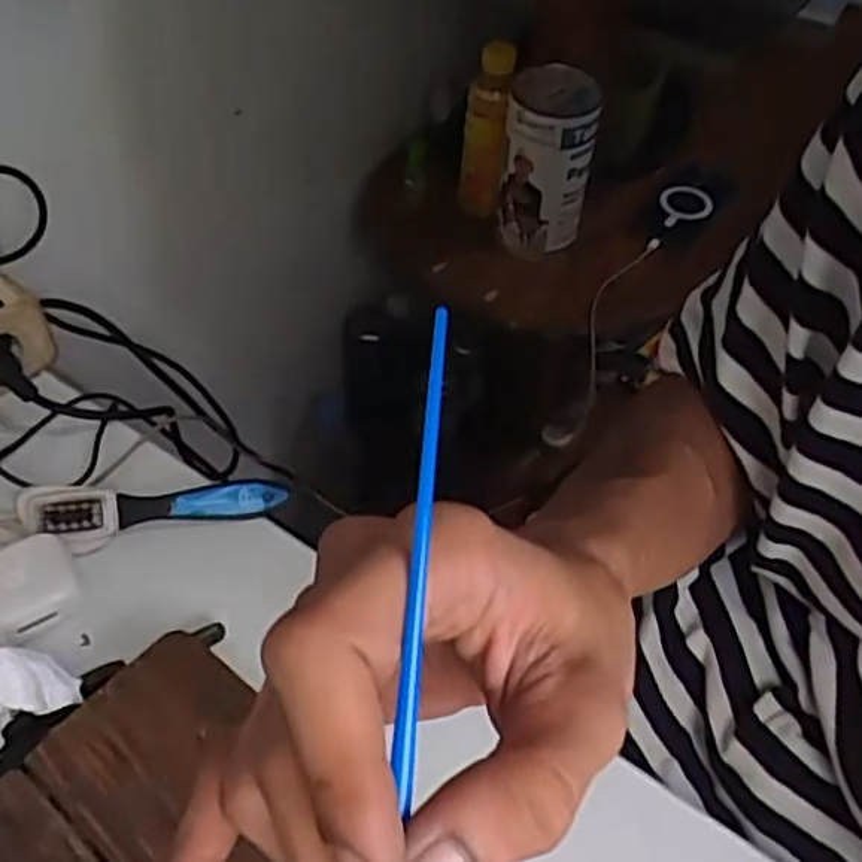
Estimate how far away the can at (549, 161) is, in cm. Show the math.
Endpoints: (561, 63), (528, 257)
Physical size ≈ 19.3 cm
Size in pixels = √((561 − 528)² + (257 − 63)²) = 197 px
Focal length ≈ 920 px
Depth = focal length × physical size ÷ size in pixels = 920 × 19.3 ÷ 197 = 90.1 cm
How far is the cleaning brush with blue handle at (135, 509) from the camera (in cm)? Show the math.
Endpoints: (18, 512), (283, 504)
Physical size ≈ 14.9 cm
Size in pixels = √((283 − 18)² + (512 − 504)²) = 265 px
Depth = focal length × physical size ÷ size in pixels = 920 × 14.9 ÷ 265 = 51.7 cm
